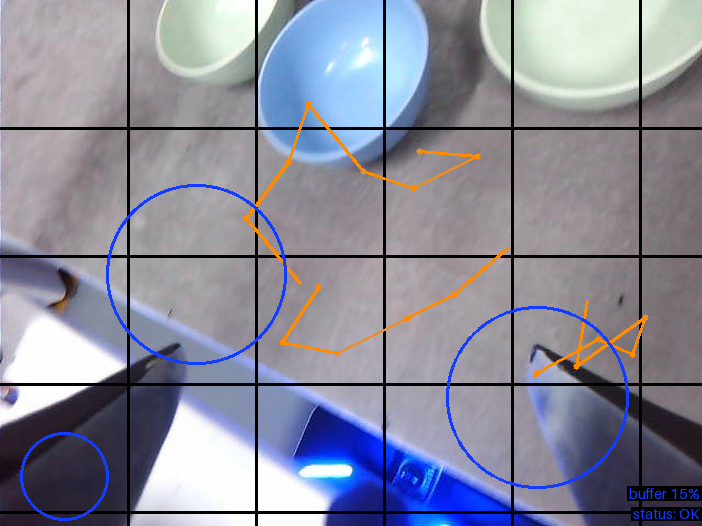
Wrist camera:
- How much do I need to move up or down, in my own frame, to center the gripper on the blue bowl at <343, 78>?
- 6.5 centimeters up
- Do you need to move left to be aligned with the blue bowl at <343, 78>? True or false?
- True
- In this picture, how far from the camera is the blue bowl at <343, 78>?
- Around 41.3 centimeters
